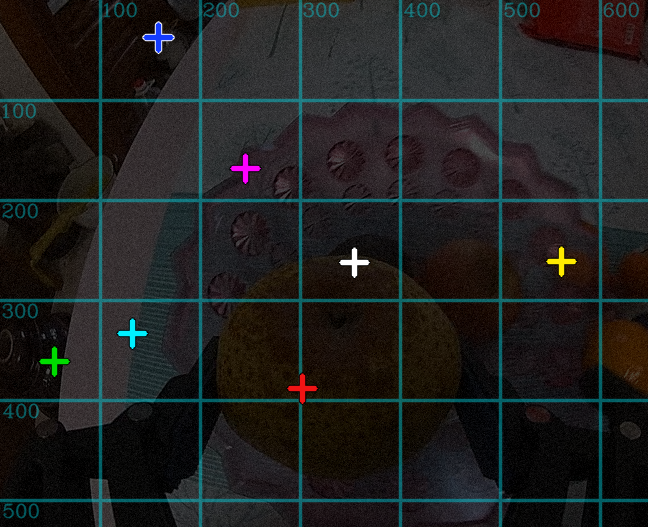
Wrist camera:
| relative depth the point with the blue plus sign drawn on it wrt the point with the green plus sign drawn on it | 45 centimeters |
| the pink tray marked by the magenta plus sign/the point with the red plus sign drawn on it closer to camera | The point with the red plus sign drawn on it |
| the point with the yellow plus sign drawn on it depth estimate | 20 centimeters |
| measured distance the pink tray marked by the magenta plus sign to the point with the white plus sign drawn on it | 15 centimeters |
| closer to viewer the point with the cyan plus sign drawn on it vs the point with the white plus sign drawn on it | The point with the white plus sign drawn on it |
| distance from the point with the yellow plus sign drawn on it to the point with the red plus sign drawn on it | 21 centimeters |
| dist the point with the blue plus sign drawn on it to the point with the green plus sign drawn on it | 136 centimeters |
